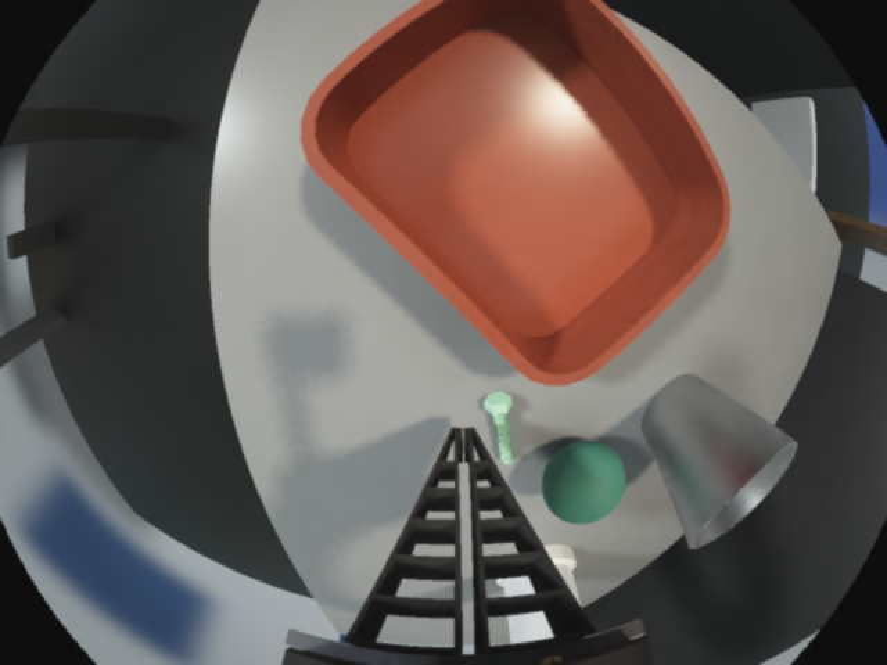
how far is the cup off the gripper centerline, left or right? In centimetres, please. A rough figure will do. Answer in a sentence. Relative to the jaws, the side-to-side position of the cup is 13 cm right.
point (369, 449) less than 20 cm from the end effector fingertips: Yep
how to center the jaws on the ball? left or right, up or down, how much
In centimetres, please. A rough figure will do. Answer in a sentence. The planar move that aligns the end effector with the ball is 7 cm right and 3 cm down.
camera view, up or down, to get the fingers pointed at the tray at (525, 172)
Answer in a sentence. For pointing at the tray, the required shift in the wrist image is up.
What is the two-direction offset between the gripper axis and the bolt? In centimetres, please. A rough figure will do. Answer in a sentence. To line the gripper up with the bolt, it should move 2 cm right and 1 cm up.
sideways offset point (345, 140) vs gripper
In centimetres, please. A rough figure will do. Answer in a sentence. The left-right offset of point (345, 140) with respect to the end effector is 5 cm left.
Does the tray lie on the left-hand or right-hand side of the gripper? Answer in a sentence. To line up with the tray, the gripper must shift right.
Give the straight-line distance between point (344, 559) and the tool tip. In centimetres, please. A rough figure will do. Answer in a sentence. Point (344, 559) sits 26 cm from the gripper's fingertips.
